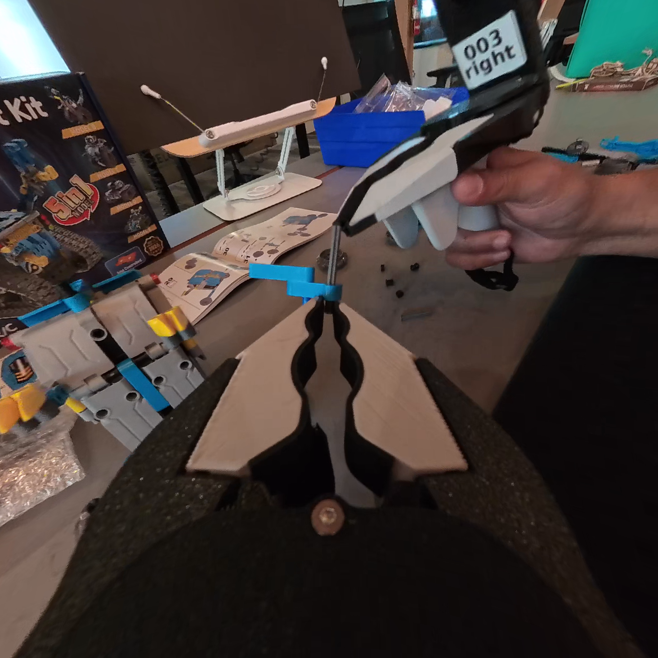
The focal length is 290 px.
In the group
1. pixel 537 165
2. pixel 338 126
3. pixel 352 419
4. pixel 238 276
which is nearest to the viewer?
pixel 352 419

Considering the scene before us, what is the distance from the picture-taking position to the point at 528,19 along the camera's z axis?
17.0cm

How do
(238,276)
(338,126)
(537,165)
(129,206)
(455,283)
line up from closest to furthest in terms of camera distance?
(537,165)
(455,283)
(238,276)
(129,206)
(338,126)

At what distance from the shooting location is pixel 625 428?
160mm

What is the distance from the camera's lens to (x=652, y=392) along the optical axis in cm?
17.1

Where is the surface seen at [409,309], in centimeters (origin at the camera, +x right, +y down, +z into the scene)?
(8.1, -1.9, 29.0)

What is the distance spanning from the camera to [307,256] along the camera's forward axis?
40.1 centimetres

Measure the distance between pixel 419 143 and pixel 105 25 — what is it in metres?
0.464

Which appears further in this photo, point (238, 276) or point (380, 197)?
point (238, 276)

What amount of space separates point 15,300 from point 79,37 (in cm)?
33.0

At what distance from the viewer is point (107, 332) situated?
0.157 m

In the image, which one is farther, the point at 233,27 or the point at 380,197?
the point at 233,27

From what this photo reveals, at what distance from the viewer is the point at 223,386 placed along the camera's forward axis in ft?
0.276

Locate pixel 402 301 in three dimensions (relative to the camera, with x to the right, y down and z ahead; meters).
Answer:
(0.077, -0.028, 0.300)

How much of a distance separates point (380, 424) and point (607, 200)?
0.265 m

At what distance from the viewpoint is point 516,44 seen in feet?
0.581

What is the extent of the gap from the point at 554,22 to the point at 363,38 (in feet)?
2.698

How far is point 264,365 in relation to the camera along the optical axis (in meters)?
0.092

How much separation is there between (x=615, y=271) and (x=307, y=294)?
0.283 m

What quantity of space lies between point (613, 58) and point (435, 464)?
1553 mm

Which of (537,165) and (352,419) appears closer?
(352,419)

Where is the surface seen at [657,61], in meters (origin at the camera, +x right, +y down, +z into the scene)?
(0.965, -0.784, 0.843)

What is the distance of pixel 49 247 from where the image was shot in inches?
14.10
